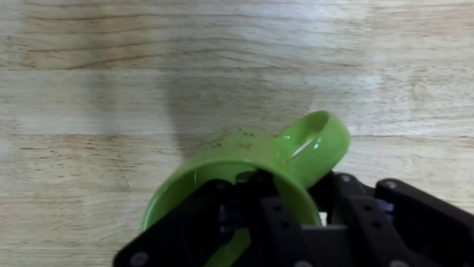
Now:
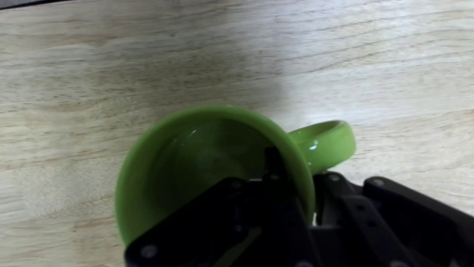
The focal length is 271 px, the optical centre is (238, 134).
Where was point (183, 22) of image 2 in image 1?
out of view
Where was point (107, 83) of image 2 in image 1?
out of view
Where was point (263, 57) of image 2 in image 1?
[13, 45]
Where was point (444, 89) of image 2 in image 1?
[223, 108]
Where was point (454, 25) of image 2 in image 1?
[236, 34]
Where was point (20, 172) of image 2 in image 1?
out of view
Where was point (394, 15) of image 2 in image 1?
[165, 12]
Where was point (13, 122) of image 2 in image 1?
out of view
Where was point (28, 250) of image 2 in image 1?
out of view
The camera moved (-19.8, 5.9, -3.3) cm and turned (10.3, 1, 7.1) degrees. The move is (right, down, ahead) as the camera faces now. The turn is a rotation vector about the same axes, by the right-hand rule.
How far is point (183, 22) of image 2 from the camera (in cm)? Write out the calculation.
Same point in image 1: out of view, so can't triangulate
Estimated depth ≈ 23.6 cm
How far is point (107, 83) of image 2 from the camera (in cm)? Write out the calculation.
Same point in image 1: out of view, so can't triangulate
Estimated depth ≈ 24.2 cm
